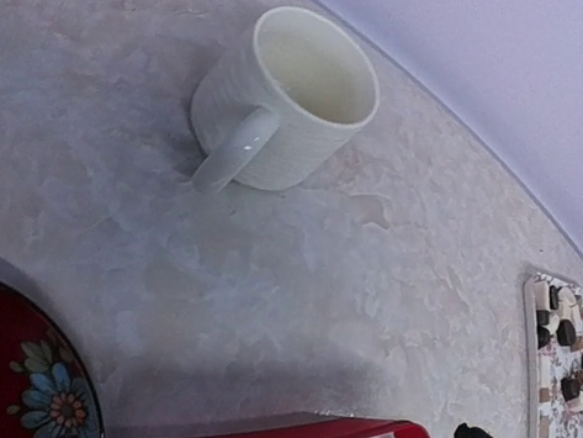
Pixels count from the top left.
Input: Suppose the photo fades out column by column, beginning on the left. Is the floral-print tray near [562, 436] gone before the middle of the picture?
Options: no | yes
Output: no
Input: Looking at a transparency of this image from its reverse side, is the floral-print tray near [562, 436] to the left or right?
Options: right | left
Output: left
